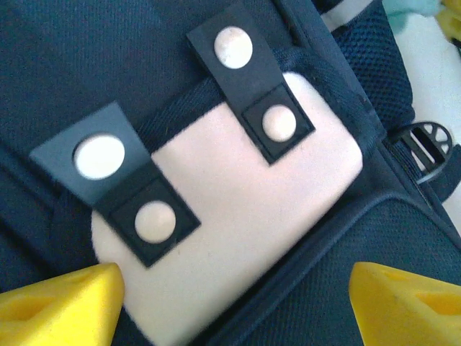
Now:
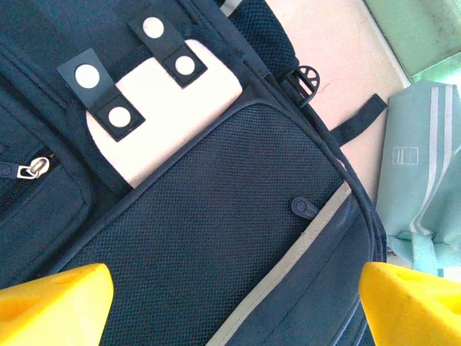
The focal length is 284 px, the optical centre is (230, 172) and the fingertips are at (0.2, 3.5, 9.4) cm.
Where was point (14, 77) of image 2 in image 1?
out of view
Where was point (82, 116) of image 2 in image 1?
[83, 221]
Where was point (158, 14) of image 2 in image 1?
[245, 22]
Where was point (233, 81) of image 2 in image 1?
[353, 156]
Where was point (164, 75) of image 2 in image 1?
[242, 139]
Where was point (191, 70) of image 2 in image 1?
[289, 132]
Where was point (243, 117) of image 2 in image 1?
[370, 224]
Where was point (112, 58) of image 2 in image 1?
[150, 103]
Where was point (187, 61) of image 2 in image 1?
[285, 116]
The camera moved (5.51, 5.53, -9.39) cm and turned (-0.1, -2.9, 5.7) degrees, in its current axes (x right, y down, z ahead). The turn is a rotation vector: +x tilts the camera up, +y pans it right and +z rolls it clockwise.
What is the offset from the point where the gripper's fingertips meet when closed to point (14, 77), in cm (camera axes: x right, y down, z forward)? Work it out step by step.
In image 1: out of view, so can't triangulate
Depth ≈ 17.4 cm
Right of the camera ≈ -13.4 cm
Down from the camera ≈ -5.9 cm
Offset = (right, down, depth) - fingertips = (-13.4, -5.9, 17.4) - (0.2, 3.5, 9.4) = (-13.6, -9.4, 8.0) cm
Between the fingers? no
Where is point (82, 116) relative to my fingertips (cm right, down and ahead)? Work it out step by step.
In image 1: (83, 221)
Lens distortion: small
With the camera's turn undone = (83, 221) rotated by (0.1, 2.9, -5.7) degrees = (106, 233)
Disparity in y = 233 - 116 = 117 px
Pixels from centre = 233 - 172 = 61 px
Depth = (focal length * move down - pixels from centre * move ahead) / disparity = (284 * 5.53 - 61 * (-9.39)) / 117 = (1570.52 - (-572.79)) / 117 = 2143.31 / 117 = 18.3 cm
Right of the camera ≈ -9.7 cm
Down from the camera ≈ -3.6 cm
Offset = (right, down, depth) - fingertips = (-9.7, -3.6, 18.3) - (0.2, 3.5, 9.4) = (-9.9, -7.1, 8.9) cm
Between the fingers? no
